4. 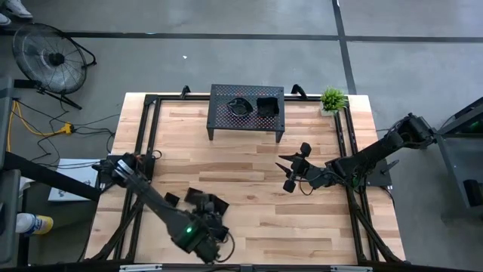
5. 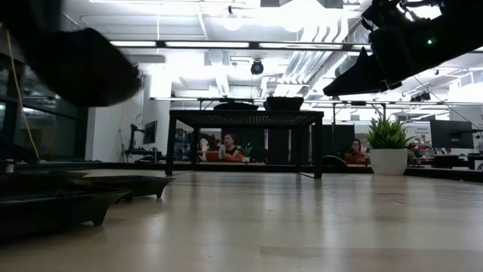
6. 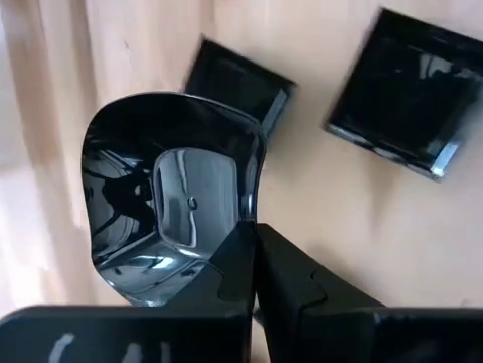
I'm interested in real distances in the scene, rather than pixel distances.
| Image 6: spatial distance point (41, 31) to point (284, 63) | 19.3 centimetres |
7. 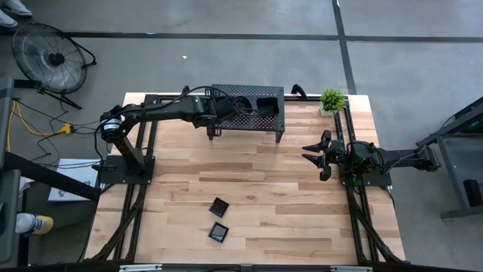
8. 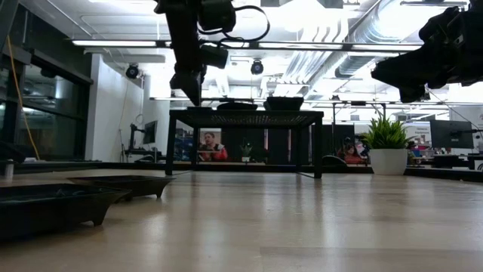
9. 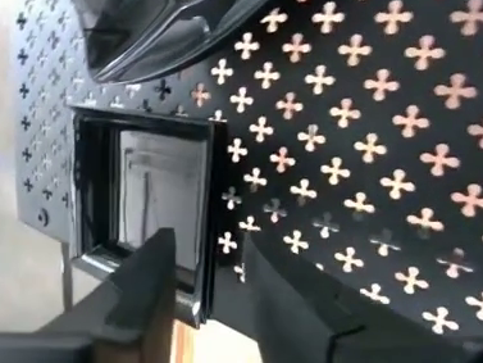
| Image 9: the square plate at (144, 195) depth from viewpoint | 15.6 centimetres |
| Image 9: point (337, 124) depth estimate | 11.7 centimetres |
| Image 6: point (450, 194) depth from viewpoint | 17.9 centimetres |
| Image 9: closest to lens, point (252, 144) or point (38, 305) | Point (252, 144) |
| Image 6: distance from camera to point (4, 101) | 27.4 centimetres |
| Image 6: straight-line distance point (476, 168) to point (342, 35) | 9.9 centimetres |
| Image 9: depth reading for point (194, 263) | 14.7 centimetres |
